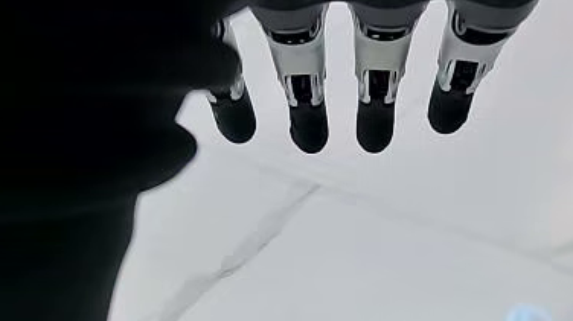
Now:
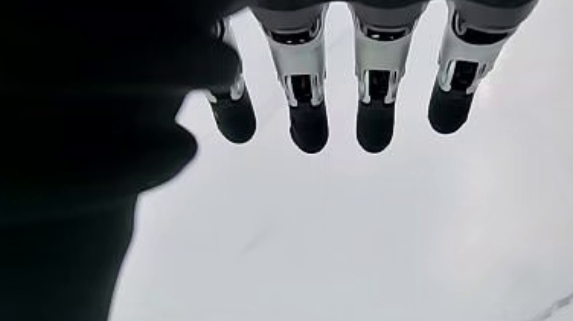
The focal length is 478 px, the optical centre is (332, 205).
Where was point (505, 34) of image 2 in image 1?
on the gripper
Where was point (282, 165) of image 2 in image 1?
hidden
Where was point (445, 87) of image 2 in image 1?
on the gripper
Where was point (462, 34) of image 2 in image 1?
on the gripper
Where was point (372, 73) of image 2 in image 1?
on the gripper
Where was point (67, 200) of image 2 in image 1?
on the gripper
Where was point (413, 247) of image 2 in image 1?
out of view
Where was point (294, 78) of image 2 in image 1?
on the gripper
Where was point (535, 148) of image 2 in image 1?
out of view
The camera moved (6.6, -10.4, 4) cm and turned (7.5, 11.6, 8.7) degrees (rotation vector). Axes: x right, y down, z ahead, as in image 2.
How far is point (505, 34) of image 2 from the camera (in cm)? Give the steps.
Same point in image 1: it moves with the camera, so can't triangulate
Depth ≈ 11.8 cm
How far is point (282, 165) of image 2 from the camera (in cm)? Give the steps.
Same point in image 1: hidden, so can't triangulate
Depth ≈ 69.3 cm
